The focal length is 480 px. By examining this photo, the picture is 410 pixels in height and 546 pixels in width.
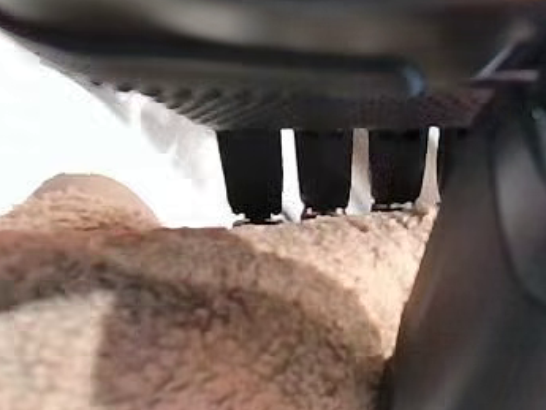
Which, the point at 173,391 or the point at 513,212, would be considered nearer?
the point at 513,212

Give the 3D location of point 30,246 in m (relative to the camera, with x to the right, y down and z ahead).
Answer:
(-0.044, 0.008, 0.100)

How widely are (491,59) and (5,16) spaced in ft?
0.20

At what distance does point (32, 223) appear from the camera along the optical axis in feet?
0.39

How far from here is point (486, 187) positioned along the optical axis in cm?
6.4

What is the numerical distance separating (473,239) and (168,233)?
64mm

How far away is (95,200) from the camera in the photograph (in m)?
0.13

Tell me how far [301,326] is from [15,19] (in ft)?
0.22

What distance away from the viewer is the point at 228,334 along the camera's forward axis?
0.10 m

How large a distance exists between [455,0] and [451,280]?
1.60 inches

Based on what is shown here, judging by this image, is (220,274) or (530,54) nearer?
(530,54)

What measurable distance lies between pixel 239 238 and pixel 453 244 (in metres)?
0.05

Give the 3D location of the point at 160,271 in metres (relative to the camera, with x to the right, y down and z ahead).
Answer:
(-0.021, 0.013, 0.099)

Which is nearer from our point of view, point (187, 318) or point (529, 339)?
point (529, 339)

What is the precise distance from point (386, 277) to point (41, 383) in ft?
0.23

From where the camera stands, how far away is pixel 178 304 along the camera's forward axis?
0.10 m

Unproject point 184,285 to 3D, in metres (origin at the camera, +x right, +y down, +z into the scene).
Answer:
(-0.017, 0.016, 0.098)

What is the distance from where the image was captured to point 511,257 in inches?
2.41

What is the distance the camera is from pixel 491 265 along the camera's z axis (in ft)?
0.21

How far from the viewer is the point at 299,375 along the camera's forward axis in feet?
0.32

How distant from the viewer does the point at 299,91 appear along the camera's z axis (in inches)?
2.95
